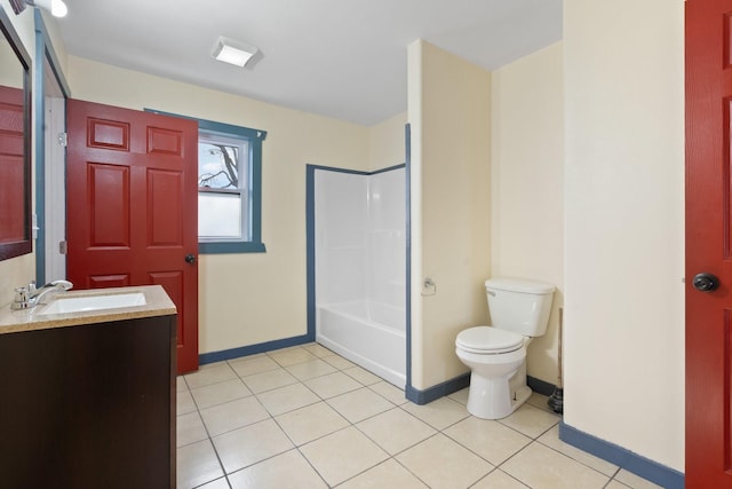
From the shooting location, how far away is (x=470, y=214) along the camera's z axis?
2.45 meters

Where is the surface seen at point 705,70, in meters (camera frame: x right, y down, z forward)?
(1.27, -0.65, 1.27)

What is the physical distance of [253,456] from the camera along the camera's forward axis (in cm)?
167

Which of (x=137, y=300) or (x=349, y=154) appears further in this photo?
(x=349, y=154)

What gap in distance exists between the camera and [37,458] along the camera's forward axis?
3.41 ft

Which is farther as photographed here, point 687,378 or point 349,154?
point 349,154

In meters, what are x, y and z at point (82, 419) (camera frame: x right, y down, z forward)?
(-0.92, 0.57, 1.11)

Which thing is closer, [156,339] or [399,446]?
[156,339]

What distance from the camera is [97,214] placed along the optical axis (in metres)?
2.29

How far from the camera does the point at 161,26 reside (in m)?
2.01

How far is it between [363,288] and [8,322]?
9.78 ft

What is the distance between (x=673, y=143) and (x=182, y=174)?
2.92m

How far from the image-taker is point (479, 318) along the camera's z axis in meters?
2.54

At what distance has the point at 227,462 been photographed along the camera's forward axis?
163 centimetres

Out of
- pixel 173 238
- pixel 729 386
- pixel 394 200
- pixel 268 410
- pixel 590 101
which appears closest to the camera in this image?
pixel 729 386

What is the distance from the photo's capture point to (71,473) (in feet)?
3.58

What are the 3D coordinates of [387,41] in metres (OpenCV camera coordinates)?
(0.13, -1.28, 2.16)

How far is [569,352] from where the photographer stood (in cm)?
174

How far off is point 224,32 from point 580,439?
298cm

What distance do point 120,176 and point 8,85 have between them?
1.22m

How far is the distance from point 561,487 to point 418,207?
1.54m

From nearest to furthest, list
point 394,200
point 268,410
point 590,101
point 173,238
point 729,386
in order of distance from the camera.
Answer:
1. point 729,386
2. point 590,101
3. point 268,410
4. point 173,238
5. point 394,200

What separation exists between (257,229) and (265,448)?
187cm
